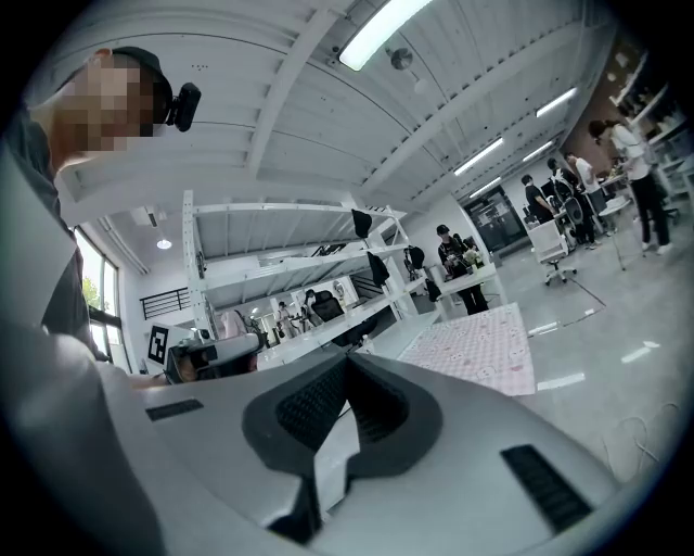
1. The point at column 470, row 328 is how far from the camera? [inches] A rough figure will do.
About 33 in
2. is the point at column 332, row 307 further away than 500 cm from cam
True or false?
False
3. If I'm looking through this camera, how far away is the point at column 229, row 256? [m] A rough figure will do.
About 1.23 m
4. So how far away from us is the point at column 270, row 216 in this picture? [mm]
About 1024 mm
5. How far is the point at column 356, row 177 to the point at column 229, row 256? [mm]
About 2272 mm
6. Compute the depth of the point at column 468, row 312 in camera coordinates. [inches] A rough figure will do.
About 83 in
